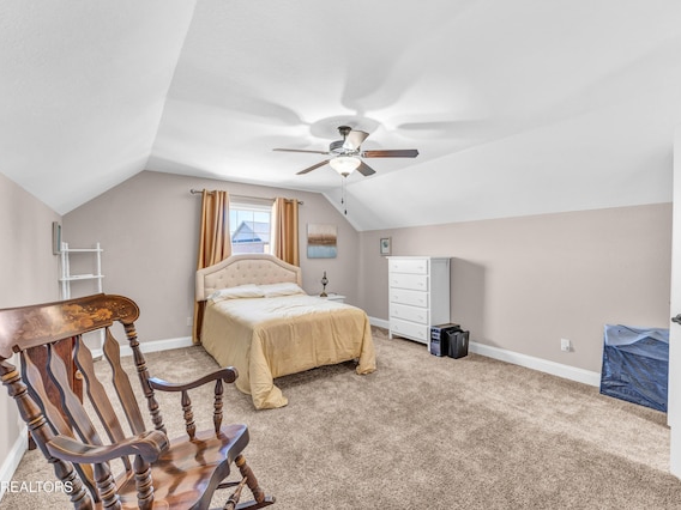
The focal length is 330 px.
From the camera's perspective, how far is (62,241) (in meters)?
4.03

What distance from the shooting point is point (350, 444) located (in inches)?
92.2

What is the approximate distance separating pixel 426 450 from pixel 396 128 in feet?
8.41

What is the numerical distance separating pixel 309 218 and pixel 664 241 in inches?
179

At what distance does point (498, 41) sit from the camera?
174cm

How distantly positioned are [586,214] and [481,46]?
244cm

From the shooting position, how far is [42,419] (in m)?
1.08

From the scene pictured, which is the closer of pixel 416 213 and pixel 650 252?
pixel 650 252

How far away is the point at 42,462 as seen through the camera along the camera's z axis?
86.8 inches

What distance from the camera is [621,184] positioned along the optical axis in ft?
9.64

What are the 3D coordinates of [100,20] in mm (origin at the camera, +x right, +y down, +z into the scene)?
(-860, -841, 1224)

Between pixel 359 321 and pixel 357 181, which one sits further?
pixel 357 181

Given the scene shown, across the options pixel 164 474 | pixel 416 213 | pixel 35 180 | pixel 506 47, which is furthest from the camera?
pixel 416 213

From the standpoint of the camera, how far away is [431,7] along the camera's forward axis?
151 cm

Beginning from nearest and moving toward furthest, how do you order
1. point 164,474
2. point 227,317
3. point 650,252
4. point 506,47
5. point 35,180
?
1. point 164,474
2. point 506,47
3. point 35,180
4. point 650,252
5. point 227,317

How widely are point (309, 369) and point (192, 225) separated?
2715 millimetres

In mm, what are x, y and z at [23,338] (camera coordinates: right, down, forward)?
(-1125, 296, 1220)

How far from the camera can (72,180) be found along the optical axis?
9.61 ft

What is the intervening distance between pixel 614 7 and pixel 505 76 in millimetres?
620

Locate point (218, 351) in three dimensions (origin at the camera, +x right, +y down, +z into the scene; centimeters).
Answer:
(-139, 110, 386)

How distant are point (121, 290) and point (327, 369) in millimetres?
2829

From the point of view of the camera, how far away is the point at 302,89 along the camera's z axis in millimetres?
2263

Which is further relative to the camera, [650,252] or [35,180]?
[650,252]
